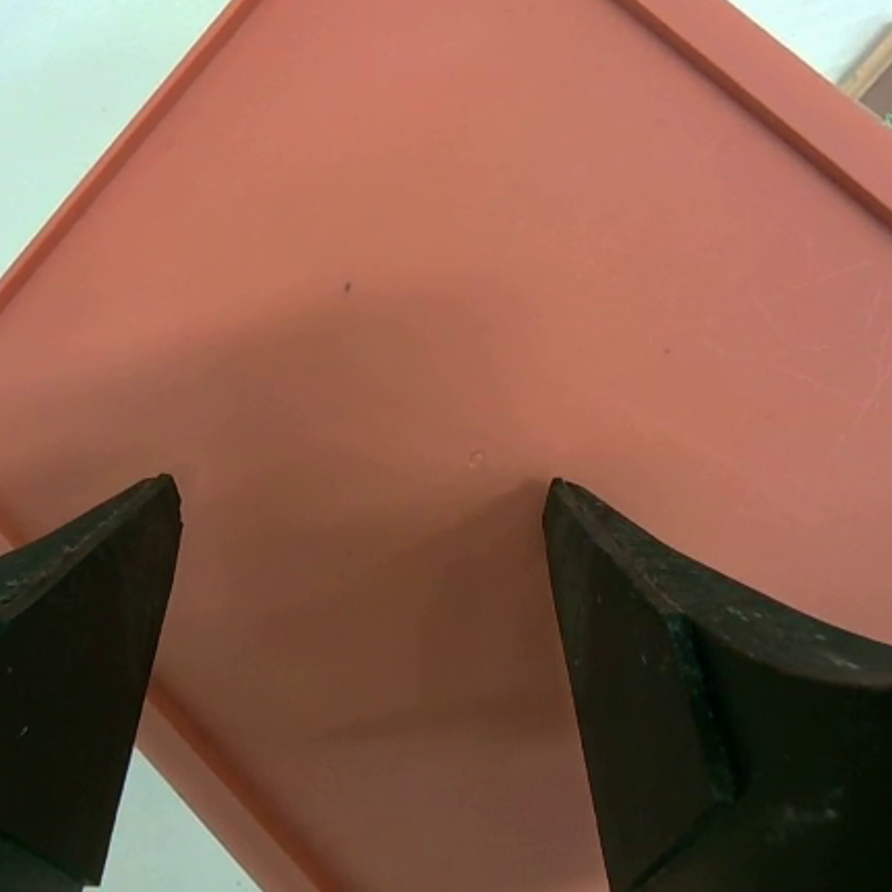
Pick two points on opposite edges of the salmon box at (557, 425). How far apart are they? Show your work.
Actual size ≈ 18.1 cm
Endpoints: (218, 835), (835, 91)
Size in pixels = √((835 − 218)² + (835 − 91)²) = 967 px
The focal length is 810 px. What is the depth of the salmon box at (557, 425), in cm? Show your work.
Depth = focal length × actual size ÷ size in pixels = 810 × 18.1 ÷ 967 = 15.2 cm
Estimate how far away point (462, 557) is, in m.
0.155
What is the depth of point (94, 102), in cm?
32.6
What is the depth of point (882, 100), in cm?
26.5
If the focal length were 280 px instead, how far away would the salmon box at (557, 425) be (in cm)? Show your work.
Depth = focal length × actual size ÷ size in pixels = 280 × 18.1 ÷ 967 = 5.2 cm
